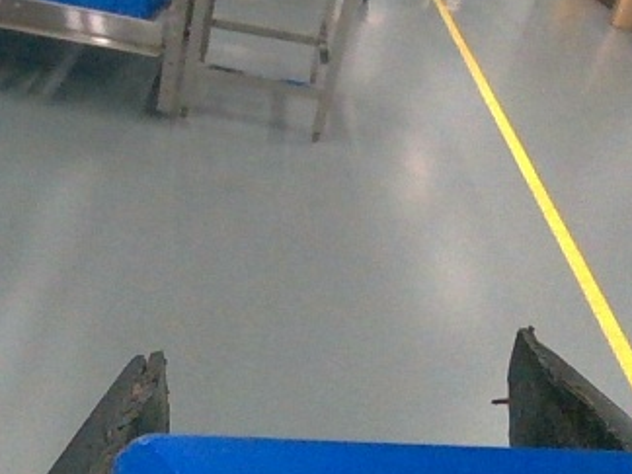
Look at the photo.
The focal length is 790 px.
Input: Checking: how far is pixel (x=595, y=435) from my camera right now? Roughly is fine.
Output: 8 centimetres.
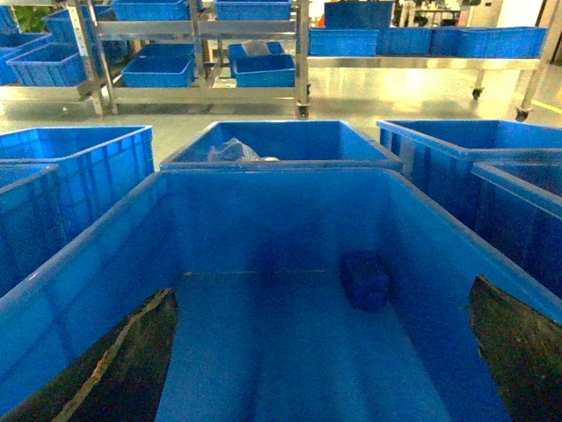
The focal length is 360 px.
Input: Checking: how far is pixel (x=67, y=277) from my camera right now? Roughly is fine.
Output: 25 centimetres.
